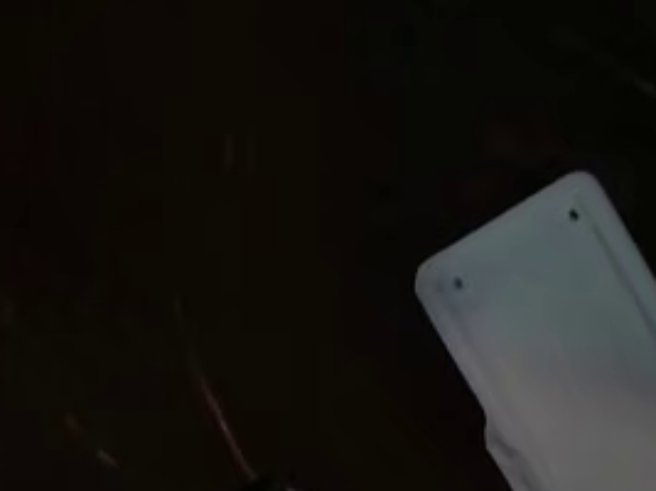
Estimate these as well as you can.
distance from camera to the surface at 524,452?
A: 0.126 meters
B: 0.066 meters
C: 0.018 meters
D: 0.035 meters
A
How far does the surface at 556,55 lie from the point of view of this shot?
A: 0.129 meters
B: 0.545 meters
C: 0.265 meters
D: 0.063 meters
A
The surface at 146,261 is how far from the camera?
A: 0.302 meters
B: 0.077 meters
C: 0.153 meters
C
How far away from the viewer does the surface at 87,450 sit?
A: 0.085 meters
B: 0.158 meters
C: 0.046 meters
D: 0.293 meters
B
